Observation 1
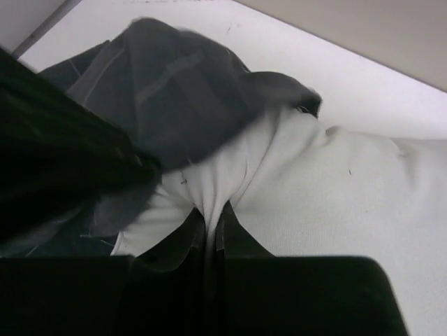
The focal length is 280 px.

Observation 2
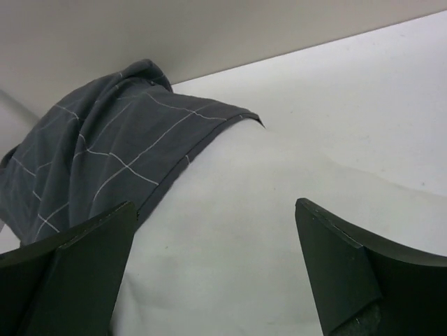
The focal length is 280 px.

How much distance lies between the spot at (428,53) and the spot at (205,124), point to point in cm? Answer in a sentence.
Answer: As the crow flies, the spot at (428,53) to the spot at (205,124) is 39.5 cm.
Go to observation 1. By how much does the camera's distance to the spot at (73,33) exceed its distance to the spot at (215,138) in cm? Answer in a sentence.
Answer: Along the optical axis, the spot at (73,33) is offset behind the spot at (215,138) by 36.7 cm.
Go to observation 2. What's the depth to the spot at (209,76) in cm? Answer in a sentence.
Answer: In camera coordinates, the spot at (209,76) has a depth of 61.7 cm.
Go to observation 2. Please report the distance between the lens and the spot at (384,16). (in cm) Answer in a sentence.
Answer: The spot at (384,16) is at a depth of 48.1 cm.
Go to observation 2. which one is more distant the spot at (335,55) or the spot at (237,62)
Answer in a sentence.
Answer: Of the spot at (335,55) and the spot at (237,62), the more remote from the camera is the spot at (237,62).
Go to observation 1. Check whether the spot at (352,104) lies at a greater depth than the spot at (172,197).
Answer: yes
